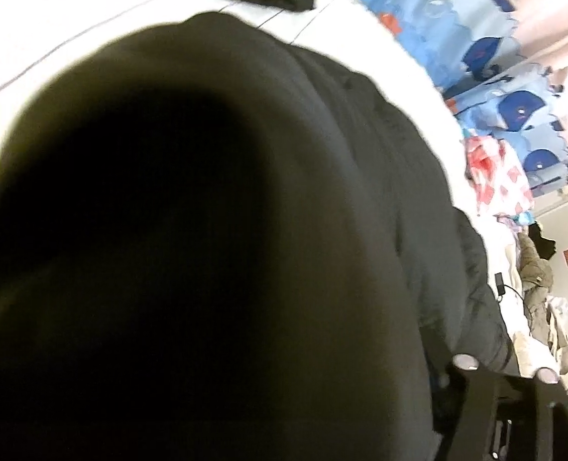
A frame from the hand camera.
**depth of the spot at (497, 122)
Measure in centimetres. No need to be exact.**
90 centimetres

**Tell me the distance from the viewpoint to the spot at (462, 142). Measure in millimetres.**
861 millimetres

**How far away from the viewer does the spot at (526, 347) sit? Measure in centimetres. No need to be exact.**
54 centimetres

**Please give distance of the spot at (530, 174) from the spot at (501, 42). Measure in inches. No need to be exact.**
27 inches

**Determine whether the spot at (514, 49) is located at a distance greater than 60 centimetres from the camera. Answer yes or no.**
yes

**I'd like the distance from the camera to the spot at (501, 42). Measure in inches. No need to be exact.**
30 inches

